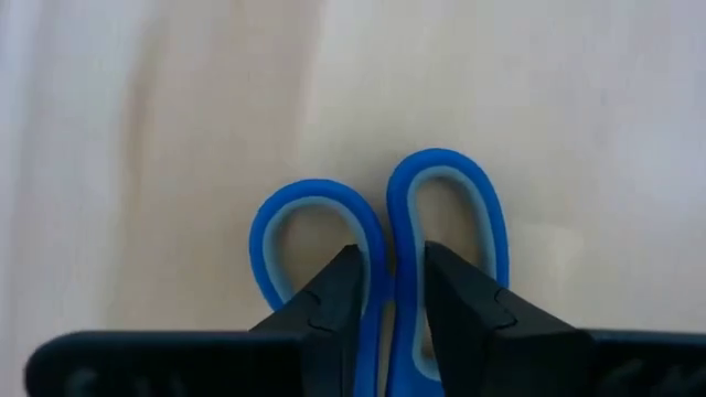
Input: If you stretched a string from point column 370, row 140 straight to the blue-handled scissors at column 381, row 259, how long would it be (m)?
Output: It's about 0.035 m.
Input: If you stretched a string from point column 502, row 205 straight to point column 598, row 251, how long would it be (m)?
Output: It's about 0.032 m.
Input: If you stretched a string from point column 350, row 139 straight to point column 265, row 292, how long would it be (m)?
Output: It's about 0.050 m.
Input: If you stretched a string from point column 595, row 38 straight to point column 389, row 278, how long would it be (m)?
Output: It's about 0.091 m.
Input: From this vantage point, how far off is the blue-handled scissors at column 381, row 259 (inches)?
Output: That's 3.8 in.
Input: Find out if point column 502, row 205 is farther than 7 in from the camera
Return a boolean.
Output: False
